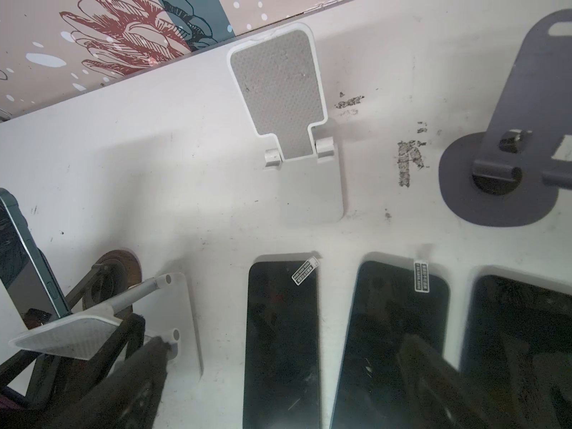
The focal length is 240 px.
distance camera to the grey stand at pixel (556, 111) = 14 centimeters
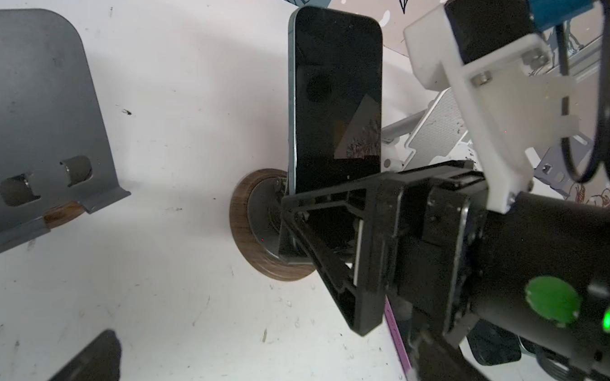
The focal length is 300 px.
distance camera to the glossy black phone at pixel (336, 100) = 20 centimeters
